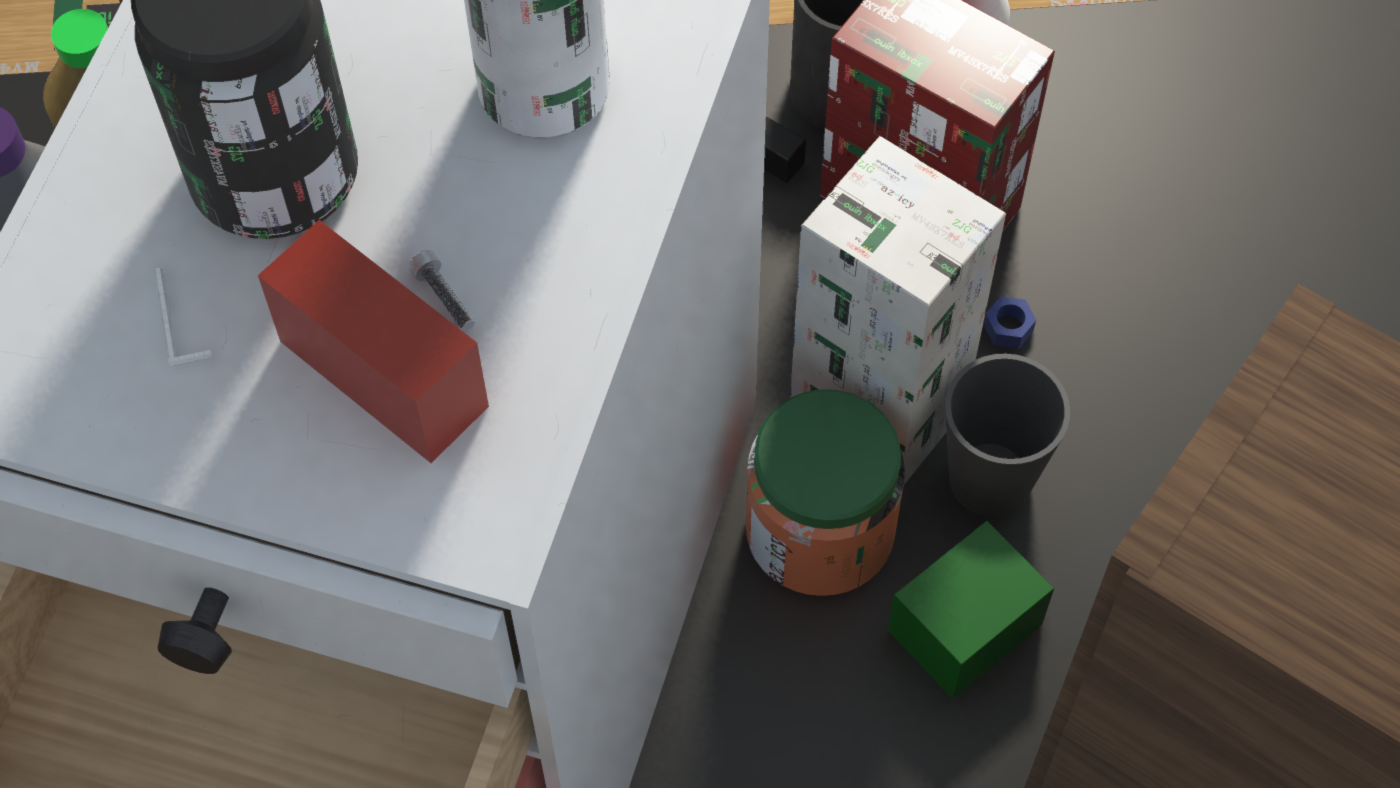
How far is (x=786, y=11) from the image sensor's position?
2.21 m

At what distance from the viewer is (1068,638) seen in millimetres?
1249

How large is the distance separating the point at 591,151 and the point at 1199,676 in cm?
33.5

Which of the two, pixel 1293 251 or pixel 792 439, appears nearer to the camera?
pixel 792 439

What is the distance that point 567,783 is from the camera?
1003mm

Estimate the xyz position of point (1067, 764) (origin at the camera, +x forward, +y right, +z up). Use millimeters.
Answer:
(1119, 181, -182)

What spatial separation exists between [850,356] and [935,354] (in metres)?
0.05

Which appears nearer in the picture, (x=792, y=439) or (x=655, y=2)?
(x=655, y=2)

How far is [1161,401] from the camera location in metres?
1.32

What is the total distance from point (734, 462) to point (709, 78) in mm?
406

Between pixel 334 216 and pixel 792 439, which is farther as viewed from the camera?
pixel 792 439

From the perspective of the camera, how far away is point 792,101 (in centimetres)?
141.8

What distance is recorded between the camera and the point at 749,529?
1252 mm

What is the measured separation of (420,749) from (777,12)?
4.488 ft

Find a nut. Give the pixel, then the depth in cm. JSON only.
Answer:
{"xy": [1012, 310], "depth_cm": 133.9}

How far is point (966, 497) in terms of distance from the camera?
1.27 meters

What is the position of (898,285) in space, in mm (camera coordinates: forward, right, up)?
(1112, 97, 53)

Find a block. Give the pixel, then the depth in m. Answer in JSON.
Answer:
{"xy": [969, 609], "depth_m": 1.203}

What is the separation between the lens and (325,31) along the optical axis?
82.1 cm
